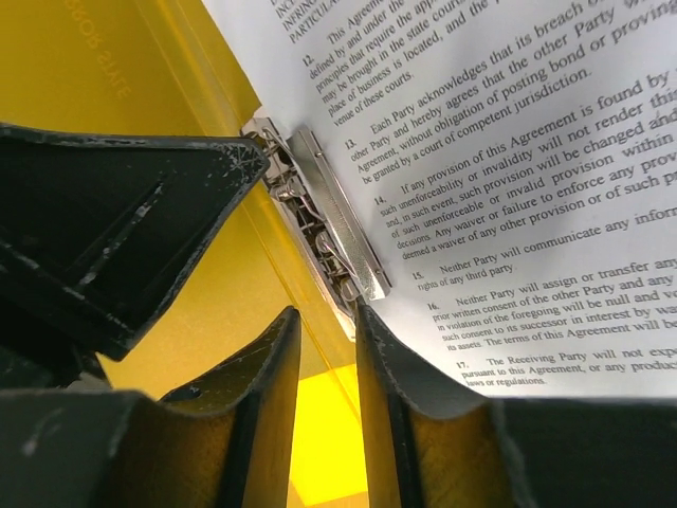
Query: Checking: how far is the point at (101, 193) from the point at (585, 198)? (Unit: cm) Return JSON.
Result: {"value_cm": 13.7}
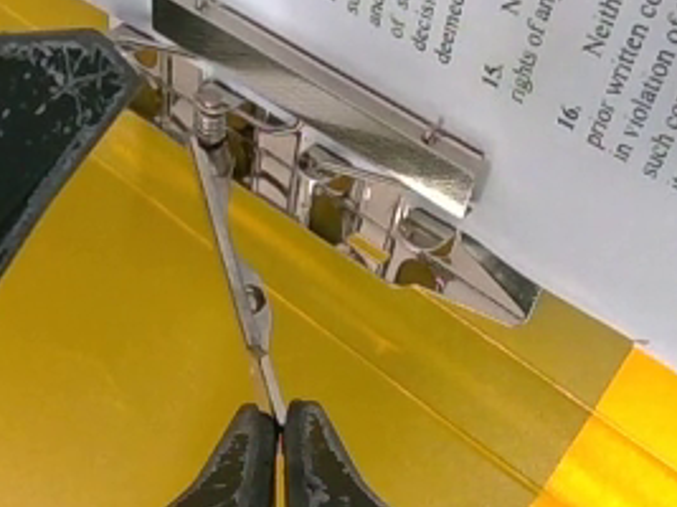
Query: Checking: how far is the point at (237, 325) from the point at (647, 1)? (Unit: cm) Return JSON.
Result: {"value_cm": 11.1}
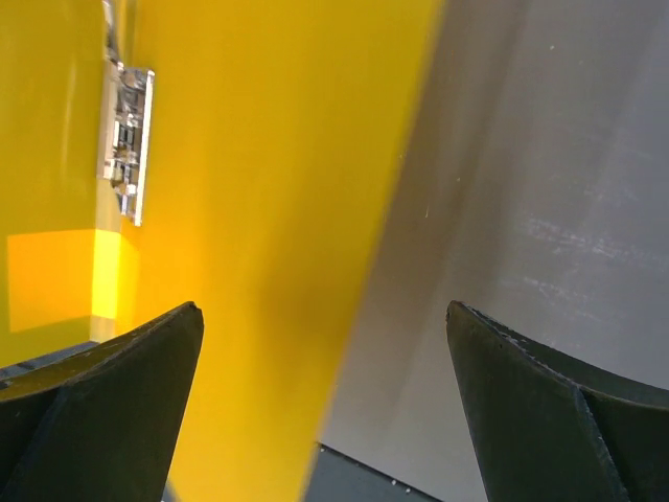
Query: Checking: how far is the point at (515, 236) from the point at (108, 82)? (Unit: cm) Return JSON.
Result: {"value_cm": 26.2}
